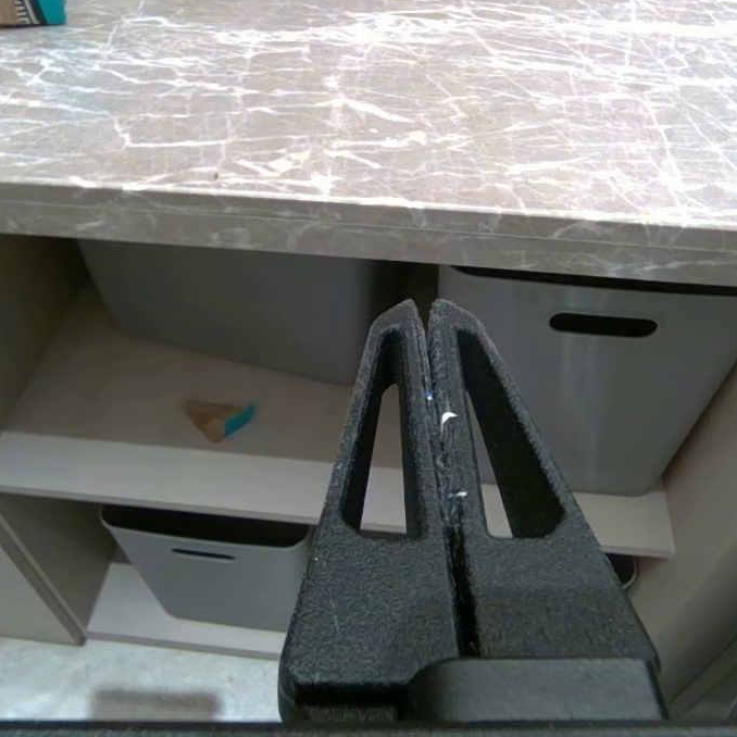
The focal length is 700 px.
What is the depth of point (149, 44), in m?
0.484
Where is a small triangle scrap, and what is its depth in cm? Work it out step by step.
Position in the image: (222, 419)
Edges: (188, 418), (244, 425)
Apparent size = √((244 - 188)² + (425 - 418)²) = 56 px
Physical size ≈ 6.5 cm
Depth = focal length × physical size / apparent size = 700 × 6.5 / 56 = 81.2 cm
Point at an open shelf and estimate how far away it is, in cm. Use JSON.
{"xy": [126, 461], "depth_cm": 75.2}
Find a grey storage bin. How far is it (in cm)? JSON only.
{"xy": [603, 388], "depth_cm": 58.3}
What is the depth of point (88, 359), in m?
0.850
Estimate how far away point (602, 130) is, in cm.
40.3
